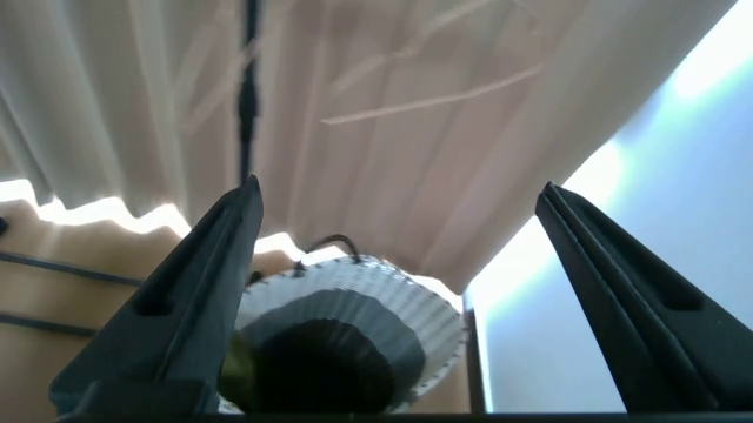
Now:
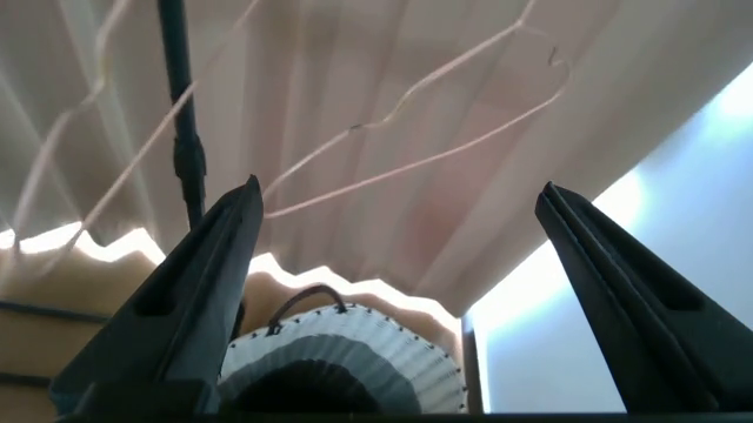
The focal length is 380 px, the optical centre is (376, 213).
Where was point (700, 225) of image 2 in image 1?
[666, 184]
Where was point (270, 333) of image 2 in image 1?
[295, 275]
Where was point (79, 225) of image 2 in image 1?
[116, 197]
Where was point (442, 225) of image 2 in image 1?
[445, 201]
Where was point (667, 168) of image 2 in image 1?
[640, 140]
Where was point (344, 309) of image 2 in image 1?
[358, 260]
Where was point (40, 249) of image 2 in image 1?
[81, 222]
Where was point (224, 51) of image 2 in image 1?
[262, 34]
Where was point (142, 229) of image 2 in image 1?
[172, 205]
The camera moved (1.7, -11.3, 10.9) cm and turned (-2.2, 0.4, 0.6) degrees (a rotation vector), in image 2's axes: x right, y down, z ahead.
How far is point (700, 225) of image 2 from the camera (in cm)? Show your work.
In image 1: (666, 184)
Lens distortion: small
Corrected for the turn = (666, 184) rotated by (2.2, -0.4, -0.6) degrees = (663, 166)
Disparity in y = 166 - 225 = -59 px
Pixels from centre = 166 - 213 = -47 px
Depth = (focal length * move down - pixels from centre * move ahead) / disparity = (380 * (-11.3) - (-47) * 10.9) / (-59) = (-4294 - (-512.3)) / (-59) = -3781.7 / (-59) = 64.1 cm
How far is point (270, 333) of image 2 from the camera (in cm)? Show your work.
In image 1: (295, 275)
Lens distortion: small
Corrected for the turn = (295, 275) rotated by (2.2, -0.4, -0.6) degrees = (293, 261)
Disparity in y = 261 - 333 = -72 px
Pixels from centre = 261 - 213 = 48 px
Depth = (focal length * move down - pixels from centre * move ahead) / disparity = (380 * (-11.3) - 48 * 10.9) / (-72) = (-4294 - 523.2) / (-72) = -4817.2 / (-72) = 66.9 cm
